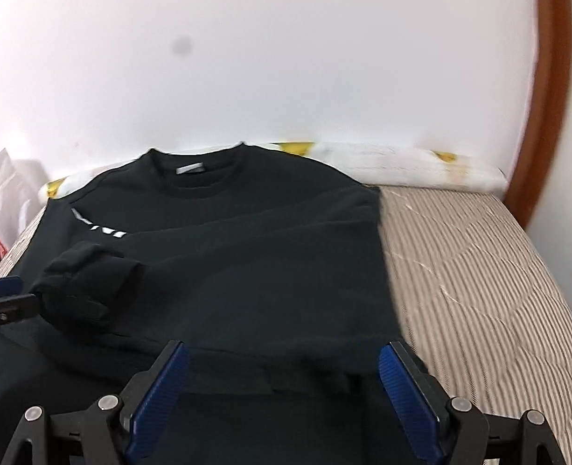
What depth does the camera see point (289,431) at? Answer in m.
0.147
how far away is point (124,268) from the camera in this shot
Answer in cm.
24.7
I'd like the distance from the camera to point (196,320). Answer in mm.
215
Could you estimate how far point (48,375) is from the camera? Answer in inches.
6.8
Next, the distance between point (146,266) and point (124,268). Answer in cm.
2.7
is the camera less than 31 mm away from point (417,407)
no
